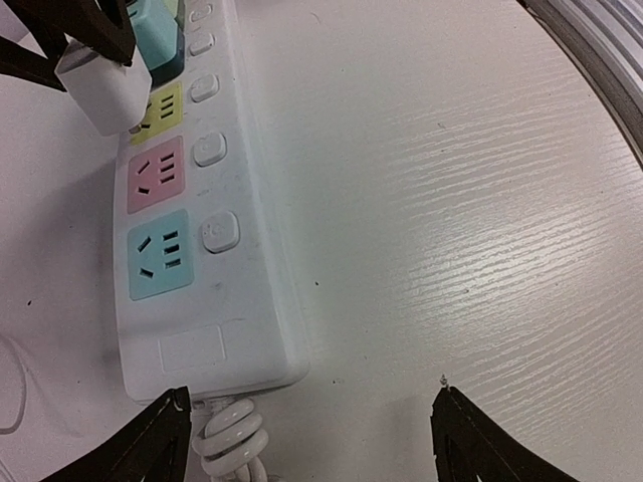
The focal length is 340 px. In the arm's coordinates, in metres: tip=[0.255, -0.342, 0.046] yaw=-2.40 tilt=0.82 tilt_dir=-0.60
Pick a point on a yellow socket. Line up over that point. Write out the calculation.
Yellow socket: pixel (161, 111)
Going straight down, the gripper lands at: (335, 396)
Error right in the image ≈ -0.084 m
Error up in the image ≈ 0.135 m
Image right, in the arm's axes = (cos(yaw), sin(yaw)) = (cos(-2.40), sin(-2.40)) = (-0.737, -0.675)
Image up, in the arm's axes = (-sin(yaw), cos(yaw)) = (0.675, -0.737)
Move = error right · image right + error up · image up = -0.084 · (-0.737, -0.675) + 0.135 · (0.675, -0.737) = (0.153, -0.043) m
Target = tip + move = (0.255, -0.342) + (0.153, -0.043) = (0.408, -0.385) m
Distance to move = √(0.153² + (-0.043)²) = 0.159 m
Lined up already (within 0.02 m)? 0.159 ≥ 0.02, so no
